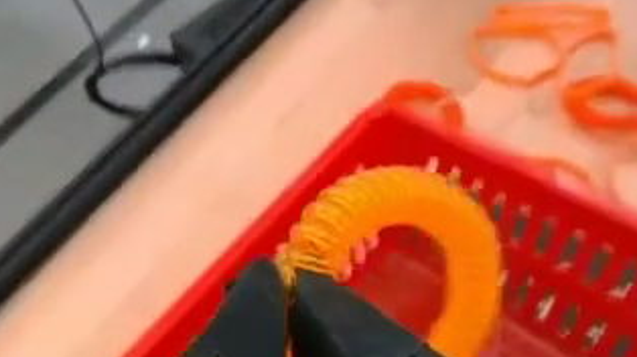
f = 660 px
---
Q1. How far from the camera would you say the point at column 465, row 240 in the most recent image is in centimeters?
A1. about 12.3 centimetres

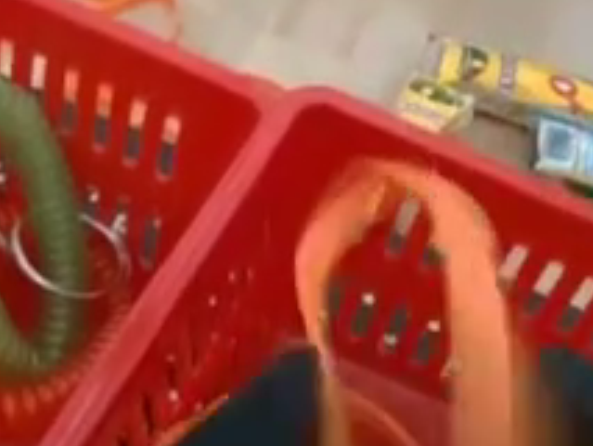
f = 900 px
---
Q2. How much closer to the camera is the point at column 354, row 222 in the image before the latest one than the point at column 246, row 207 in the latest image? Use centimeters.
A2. 3.7 centimetres

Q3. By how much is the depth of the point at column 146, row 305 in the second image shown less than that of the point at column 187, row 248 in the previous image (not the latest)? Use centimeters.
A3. 27.4 centimetres

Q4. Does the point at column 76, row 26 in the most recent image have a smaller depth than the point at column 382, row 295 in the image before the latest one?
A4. yes

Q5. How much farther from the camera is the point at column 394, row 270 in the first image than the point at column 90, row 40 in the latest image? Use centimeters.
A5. 6.0 centimetres

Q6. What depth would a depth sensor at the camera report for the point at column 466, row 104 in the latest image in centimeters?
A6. about 42.1 centimetres

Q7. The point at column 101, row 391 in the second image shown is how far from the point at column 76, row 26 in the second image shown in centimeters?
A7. about 7.3 centimetres

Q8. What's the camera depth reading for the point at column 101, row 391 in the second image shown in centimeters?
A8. about 12.1 centimetres

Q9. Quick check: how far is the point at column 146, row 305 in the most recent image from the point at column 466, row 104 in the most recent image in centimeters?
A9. about 31.6 centimetres

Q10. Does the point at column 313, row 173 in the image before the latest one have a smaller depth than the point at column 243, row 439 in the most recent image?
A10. no

